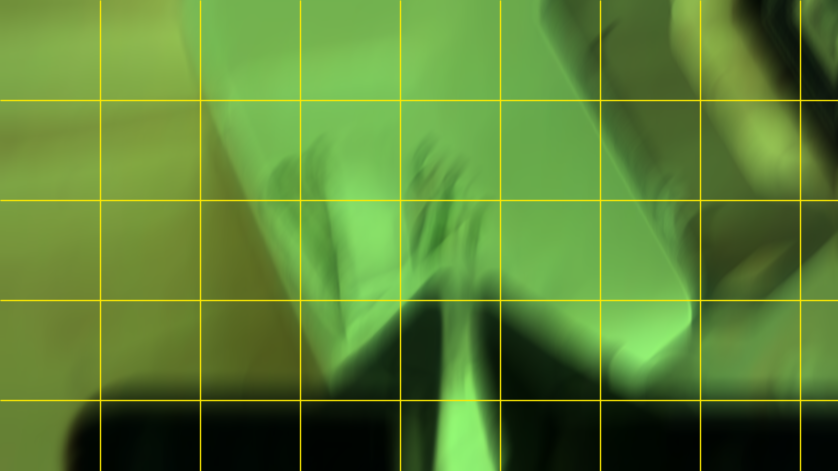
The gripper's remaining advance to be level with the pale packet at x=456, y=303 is 8.3 centimetres.
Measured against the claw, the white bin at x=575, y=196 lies right.
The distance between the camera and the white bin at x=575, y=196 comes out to 19.3 centimetres.
